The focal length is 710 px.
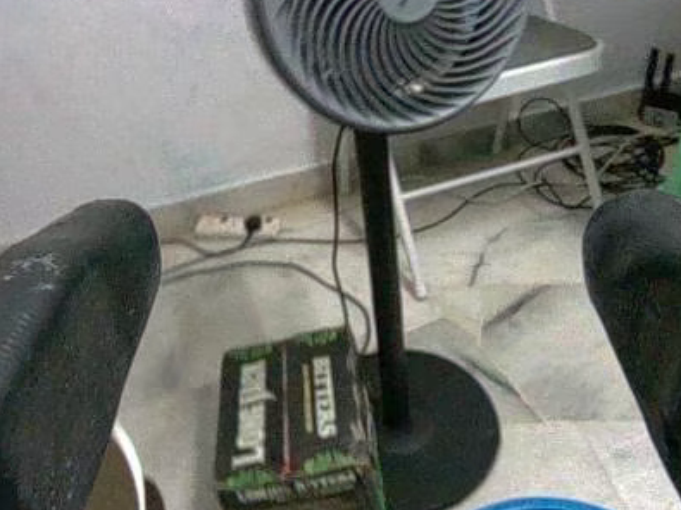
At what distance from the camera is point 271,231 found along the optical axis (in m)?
1.46

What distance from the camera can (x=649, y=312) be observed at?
3.38 inches

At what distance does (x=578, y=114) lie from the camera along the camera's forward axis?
1337mm

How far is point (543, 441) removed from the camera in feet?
3.34

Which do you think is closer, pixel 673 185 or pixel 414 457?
pixel 414 457

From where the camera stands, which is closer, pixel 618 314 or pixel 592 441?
pixel 618 314

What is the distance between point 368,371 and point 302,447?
22.3 cm

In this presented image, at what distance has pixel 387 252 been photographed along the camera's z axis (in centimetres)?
87.1

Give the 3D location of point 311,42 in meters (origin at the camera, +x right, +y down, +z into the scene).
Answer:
(-0.025, -0.180, 0.582)

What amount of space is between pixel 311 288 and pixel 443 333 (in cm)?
26.9

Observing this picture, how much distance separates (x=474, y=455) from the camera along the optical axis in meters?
0.99

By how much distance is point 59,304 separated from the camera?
0.226 feet

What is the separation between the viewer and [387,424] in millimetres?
1026

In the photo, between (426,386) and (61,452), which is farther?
(426,386)

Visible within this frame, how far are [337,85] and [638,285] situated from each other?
53.6cm

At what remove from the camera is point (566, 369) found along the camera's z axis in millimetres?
1116

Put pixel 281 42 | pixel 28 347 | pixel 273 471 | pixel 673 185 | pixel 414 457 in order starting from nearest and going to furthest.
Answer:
pixel 28 347
pixel 281 42
pixel 273 471
pixel 414 457
pixel 673 185

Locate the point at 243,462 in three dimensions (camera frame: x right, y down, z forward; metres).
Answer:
(-0.118, 0.252, 0.881)

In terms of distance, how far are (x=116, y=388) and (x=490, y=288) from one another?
122.1cm

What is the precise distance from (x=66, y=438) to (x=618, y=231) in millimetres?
70

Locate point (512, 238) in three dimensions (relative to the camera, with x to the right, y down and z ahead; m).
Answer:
(0.337, -0.033, 1.383)

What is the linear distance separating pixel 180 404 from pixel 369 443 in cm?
36.3

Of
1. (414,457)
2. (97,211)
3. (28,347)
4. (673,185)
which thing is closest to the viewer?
(28,347)
